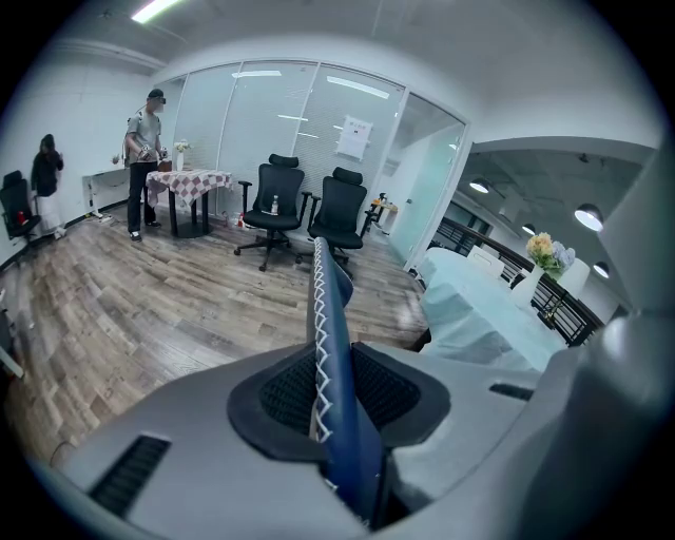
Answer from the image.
Question: Using depth, how far is the surface at (236,181) from the surface at (300,335)? No need to be exact.
Answer: Just about 2.1 m.

Question: Using depth, how far is the surface at (392,196) from the surface at (231,242)? No need to be exact.
Answer: Just about 3.8 m.

Question: Using depth, how far is the surface at (246,335) from the surface at (265,141)? No need to be exact.
Answer: Just about 2.1 m.

